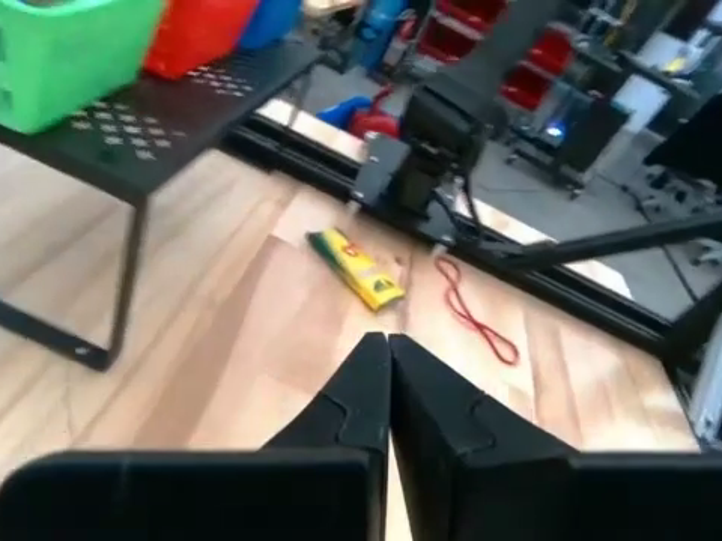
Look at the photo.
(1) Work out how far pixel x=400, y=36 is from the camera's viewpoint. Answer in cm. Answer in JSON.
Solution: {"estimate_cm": 359.3}
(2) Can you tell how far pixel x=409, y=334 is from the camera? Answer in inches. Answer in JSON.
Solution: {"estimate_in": 16.9}
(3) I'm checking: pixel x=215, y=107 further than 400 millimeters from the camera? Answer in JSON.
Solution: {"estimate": false}
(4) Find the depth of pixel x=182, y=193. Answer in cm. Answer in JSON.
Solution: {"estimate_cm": 44.0}
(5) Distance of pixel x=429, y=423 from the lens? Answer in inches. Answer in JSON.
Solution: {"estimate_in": 2.7}
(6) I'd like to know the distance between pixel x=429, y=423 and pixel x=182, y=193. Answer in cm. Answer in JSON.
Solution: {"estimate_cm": 41.9}
